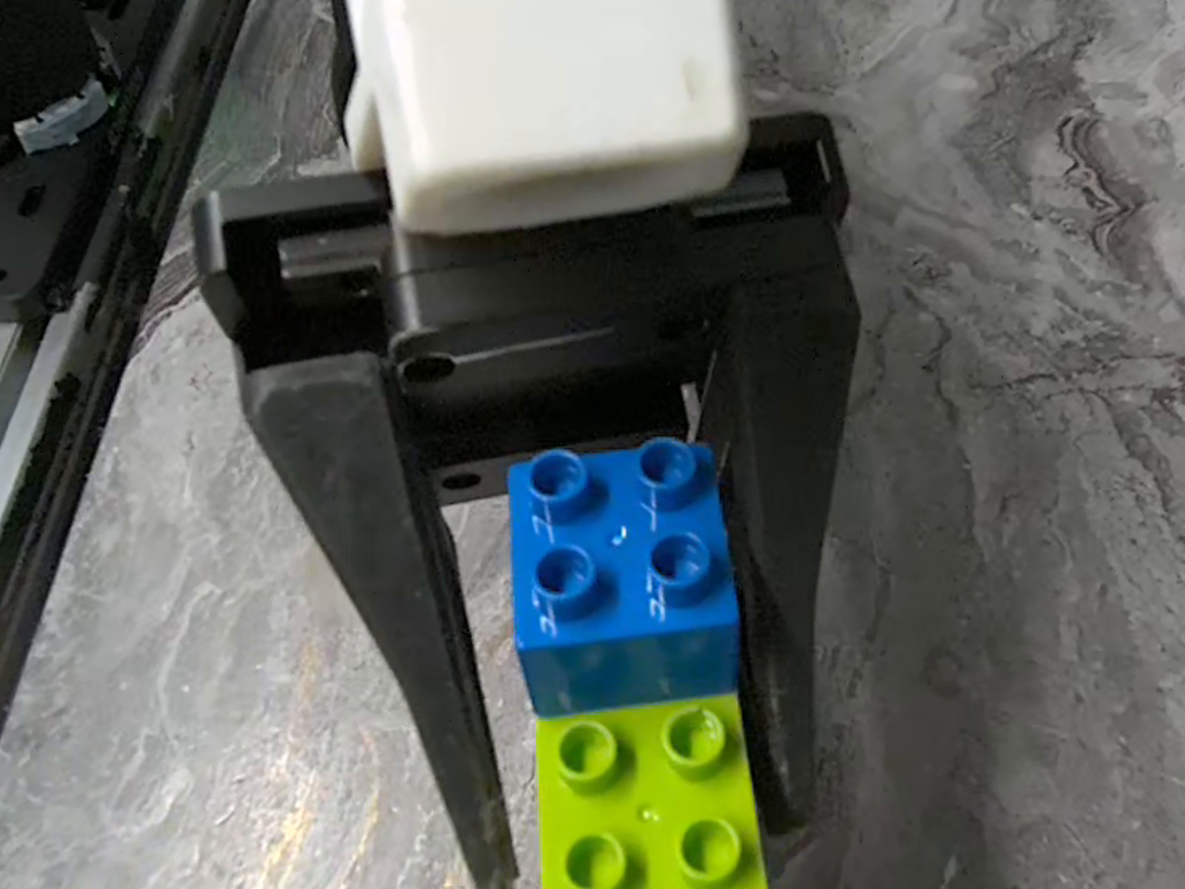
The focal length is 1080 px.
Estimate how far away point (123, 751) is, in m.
0.278
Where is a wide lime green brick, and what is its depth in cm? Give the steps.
Pixel: (652, 846)
Opposite edges: (542, 883), (761, 855)
Size in the image = sqrt((761 - 542)^2 + (883 - 855)^2) = 221 px
Physical size: about 3.0 cm
Distance from the camera = focal length * physical size / size in the image = 1080 * 3.0 / 221 = 14.7 cm
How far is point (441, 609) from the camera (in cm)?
17.7
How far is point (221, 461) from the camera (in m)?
0.327
